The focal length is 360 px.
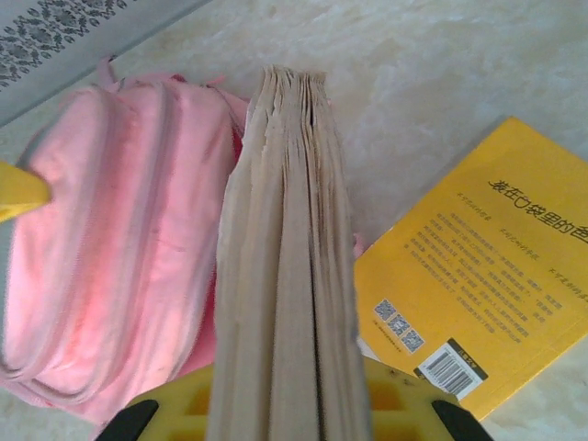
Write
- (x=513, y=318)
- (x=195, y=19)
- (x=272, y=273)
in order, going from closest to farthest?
(x=272, y=273), (x=513, y=318), (x=195, y=19)

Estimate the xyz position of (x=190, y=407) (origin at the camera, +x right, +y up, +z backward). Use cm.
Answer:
(-2.1, -3.7, -7.0)

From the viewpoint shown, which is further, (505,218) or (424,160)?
(424,160)

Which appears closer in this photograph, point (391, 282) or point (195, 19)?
point (391, 282)

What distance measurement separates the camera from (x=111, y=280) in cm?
26.3

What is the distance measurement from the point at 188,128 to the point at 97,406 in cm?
22.6

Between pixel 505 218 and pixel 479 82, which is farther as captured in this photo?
pixel 479 82

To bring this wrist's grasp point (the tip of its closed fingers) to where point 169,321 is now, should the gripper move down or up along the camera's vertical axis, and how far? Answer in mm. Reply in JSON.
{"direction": "down", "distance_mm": 37}

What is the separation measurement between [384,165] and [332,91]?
11.2cm

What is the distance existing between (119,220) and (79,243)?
31 millimetres

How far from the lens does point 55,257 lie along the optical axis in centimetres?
24.8

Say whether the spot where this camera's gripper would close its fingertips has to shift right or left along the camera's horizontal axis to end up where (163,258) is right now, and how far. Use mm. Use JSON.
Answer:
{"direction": "left", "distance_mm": 100}

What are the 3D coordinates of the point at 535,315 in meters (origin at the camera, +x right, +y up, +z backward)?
(0.167, -0.066, -0.247)

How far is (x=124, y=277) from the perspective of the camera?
0.26m

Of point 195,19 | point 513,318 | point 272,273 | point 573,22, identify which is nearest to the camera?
point 272,273

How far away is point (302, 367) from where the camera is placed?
5.5cm

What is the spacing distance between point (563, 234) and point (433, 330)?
11.5 centimetres

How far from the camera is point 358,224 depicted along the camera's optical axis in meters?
0.34

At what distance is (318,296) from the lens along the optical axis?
2.48 inches

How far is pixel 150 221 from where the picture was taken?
0.27 meters

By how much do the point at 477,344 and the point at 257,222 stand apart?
250 mm

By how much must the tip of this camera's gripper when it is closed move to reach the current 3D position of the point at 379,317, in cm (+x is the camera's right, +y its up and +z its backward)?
(6.8, -4.3, -19.9)

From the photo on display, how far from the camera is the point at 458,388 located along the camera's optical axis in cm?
25.6

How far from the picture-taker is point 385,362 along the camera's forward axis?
28.3 cm

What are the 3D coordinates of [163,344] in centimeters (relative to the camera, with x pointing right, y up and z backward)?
(-9.6, -9.0, -26.0)

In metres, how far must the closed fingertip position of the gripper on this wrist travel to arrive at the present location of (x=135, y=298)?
0.21

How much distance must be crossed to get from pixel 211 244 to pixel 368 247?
142 millimetres
